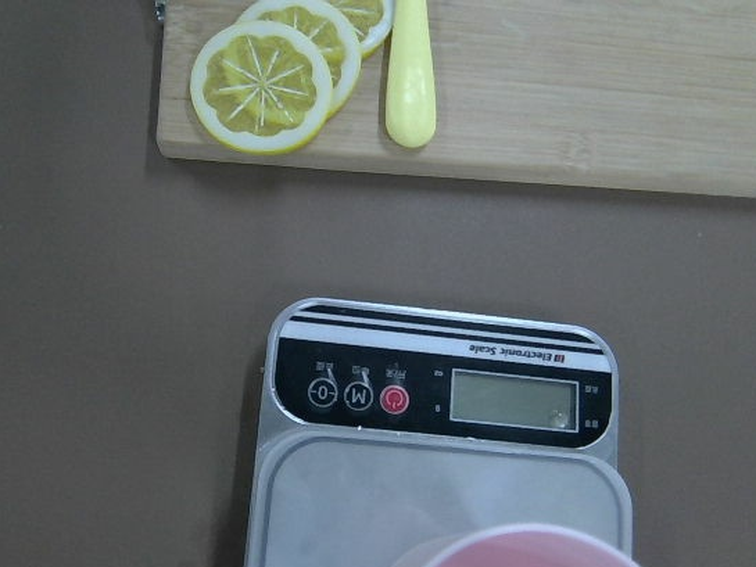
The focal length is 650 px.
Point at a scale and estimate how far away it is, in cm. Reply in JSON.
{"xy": [418, 426], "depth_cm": 25.8}
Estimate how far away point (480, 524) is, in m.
0.240
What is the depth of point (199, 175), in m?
0.287
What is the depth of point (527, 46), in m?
0.297
